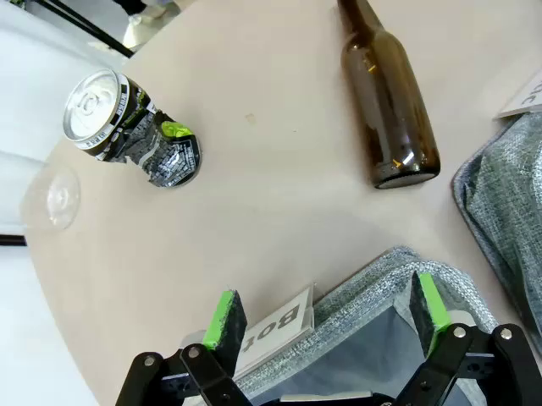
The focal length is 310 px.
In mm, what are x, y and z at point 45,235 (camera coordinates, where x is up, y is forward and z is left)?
(-39, 347, 317)

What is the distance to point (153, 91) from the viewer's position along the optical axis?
1.022ft

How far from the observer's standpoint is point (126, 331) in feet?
0.957

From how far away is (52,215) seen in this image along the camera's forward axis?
34.4cm

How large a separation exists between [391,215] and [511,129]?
4.62 inches

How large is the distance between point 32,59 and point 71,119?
100.5 centimetres

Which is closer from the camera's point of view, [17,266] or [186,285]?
[186,285]

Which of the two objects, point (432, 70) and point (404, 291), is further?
point (432, 70)

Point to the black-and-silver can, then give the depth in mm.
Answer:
[132, 127], 189 mm

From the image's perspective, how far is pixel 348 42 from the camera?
21.7 centimetres

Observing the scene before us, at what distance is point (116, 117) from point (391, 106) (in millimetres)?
180

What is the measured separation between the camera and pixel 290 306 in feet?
0.752

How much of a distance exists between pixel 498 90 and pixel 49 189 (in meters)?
0.543

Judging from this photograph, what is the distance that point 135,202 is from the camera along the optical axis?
0.301 m

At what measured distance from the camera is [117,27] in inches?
61.85

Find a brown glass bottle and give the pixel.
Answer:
(390, 101)

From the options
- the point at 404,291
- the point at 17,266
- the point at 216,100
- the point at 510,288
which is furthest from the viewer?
the point at 17,266

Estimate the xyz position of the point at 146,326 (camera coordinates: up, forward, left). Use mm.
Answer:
(-123, 285, 129)

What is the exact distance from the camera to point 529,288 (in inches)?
5.80
